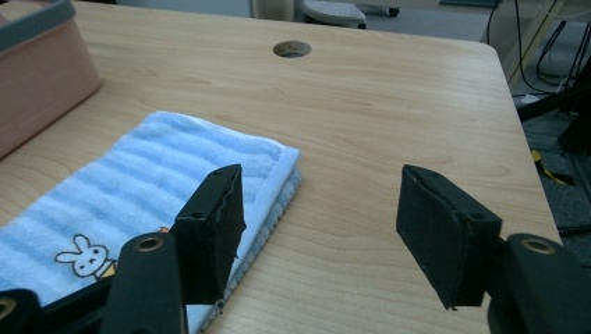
estimated 3D distance, the spot at (x=300, y=173) to the spot at (x=569, y=226) = 105.3 cm
the spot at (x=102, y=64) distance to camera = 37.2 cm
farther from viewpoint the spot at (x=34, y=34) vs the spot at (x=569, y=226) = the spot at (x=569, y=226)
dist the spot at (x=34, y=34) to the spot at (x=417, y=150) = 33.3 cm
